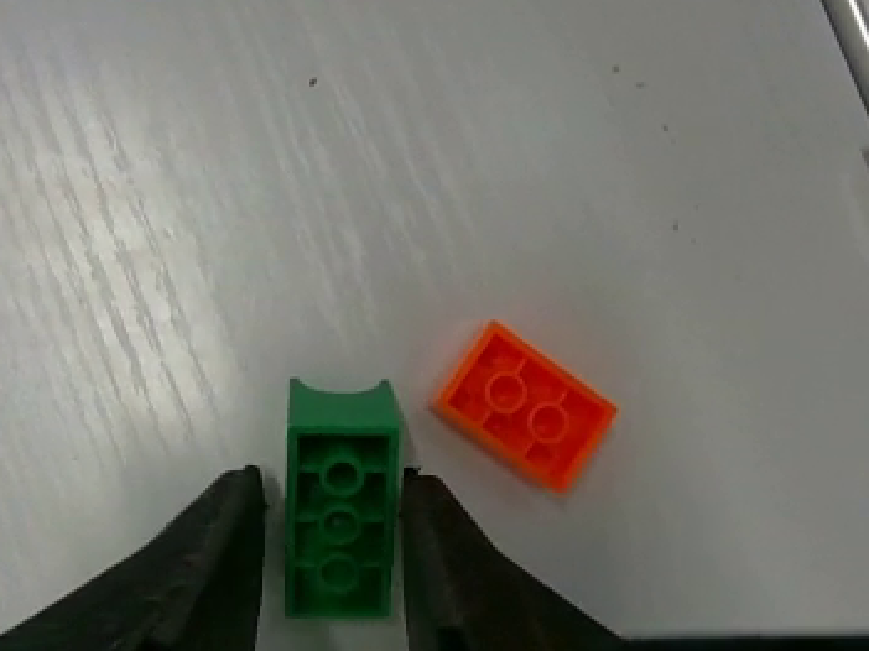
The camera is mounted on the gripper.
<question>If the dark green lego located at (345, 476) were packed so it is in the same image column as the orange lego located at (508, 397), would that mean pushing it left?</question>
<answer>no</answer>
<question>Suppose the orange lego located at (508, 397) leans over sideways onto the dark green lego located at (345, 476). Which side of the orange lego located at (508, 397) should be propped, right or left, camera's view?</question>
<answer>left</answer>
